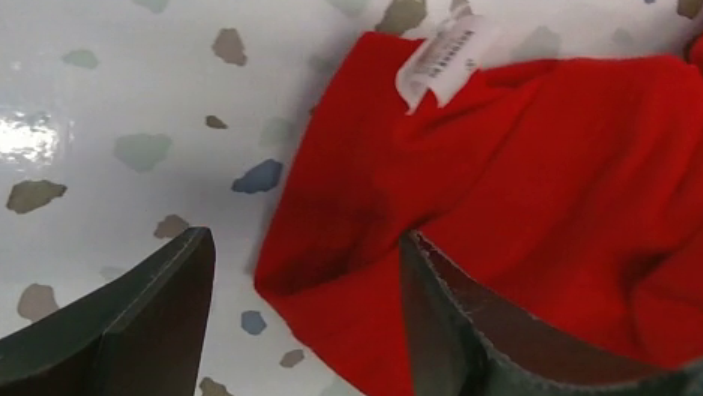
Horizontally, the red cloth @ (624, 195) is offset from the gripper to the right.
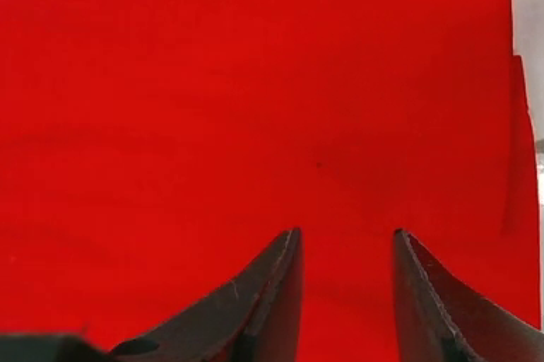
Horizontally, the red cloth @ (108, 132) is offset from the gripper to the left.
